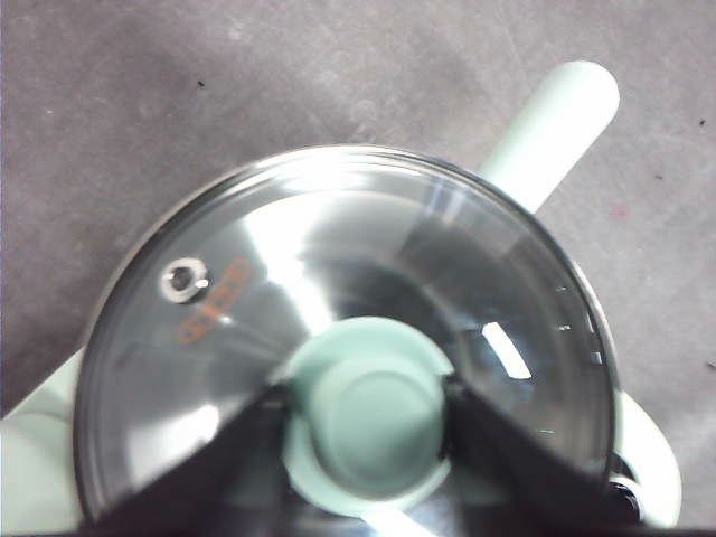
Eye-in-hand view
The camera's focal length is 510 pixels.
Out of pixel <370, 460> and pixel <252, 267>, which is closer in?
pixel <370, 460>
Out of pixel <613, 208> and pixel <531, 408>, which is closer in?
pixel <531, 408>
Out of pixel <218, 149> and pixel <391, 411>, which is closer in?
pixel <391, 411>
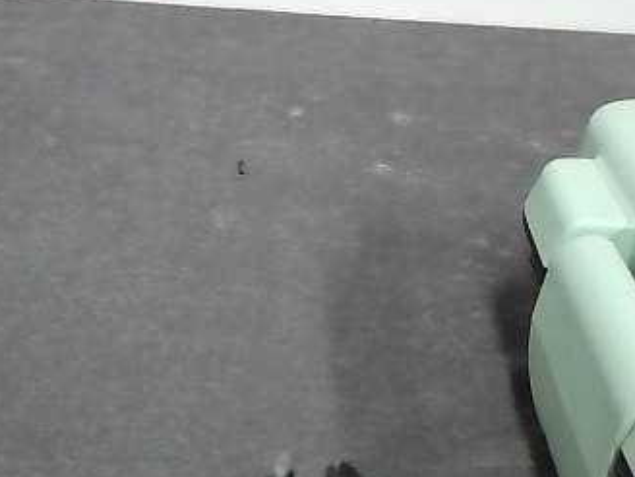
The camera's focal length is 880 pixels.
Out of pixel <4, 293> and pixel <163, 419>, which is closer in?
pixel <163, 419>
Out of pixel <59, 119> and pixel <113, 2>, which is closer in?
pixel <59, 119>
Out of pixel <241, 0> and pixel <144, 435>, which is closer in?
pixel <144, 435>
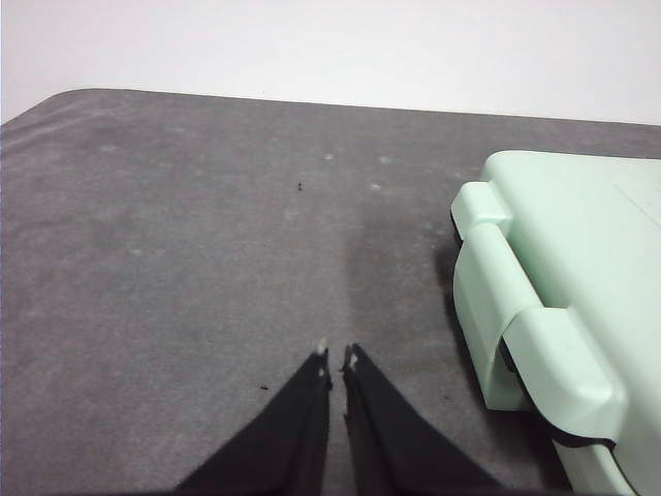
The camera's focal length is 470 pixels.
Out of pixel <589, 261> and pixel <358, 226>, which is closer in?
pixel <589, 261>
Out of pixel <107, 37> and pixel <235, 411>, which is closer in?
pixel <235, 411>
Out of pixel <377, 153> and pixel <222, 88>, which is closer in?
pixel <377, 153>
